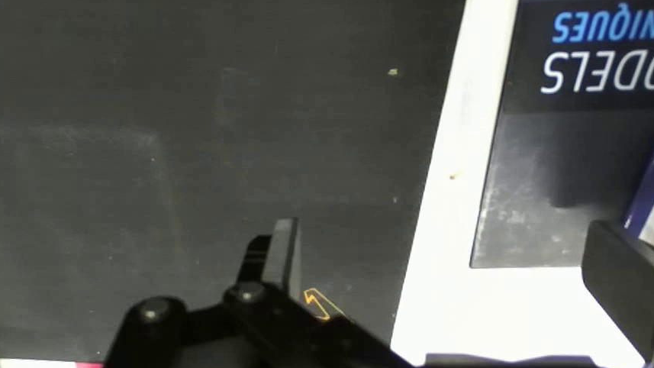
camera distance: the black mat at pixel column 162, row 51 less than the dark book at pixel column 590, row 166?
Nope.

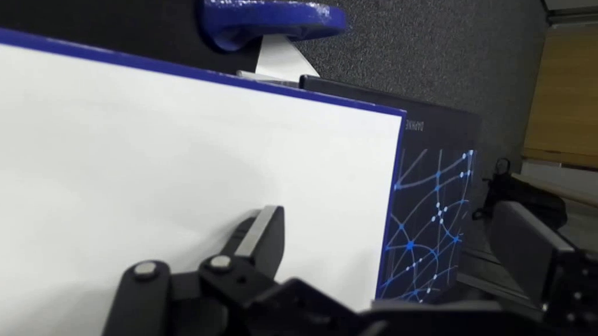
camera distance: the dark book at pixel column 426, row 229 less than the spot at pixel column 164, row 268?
Nope.

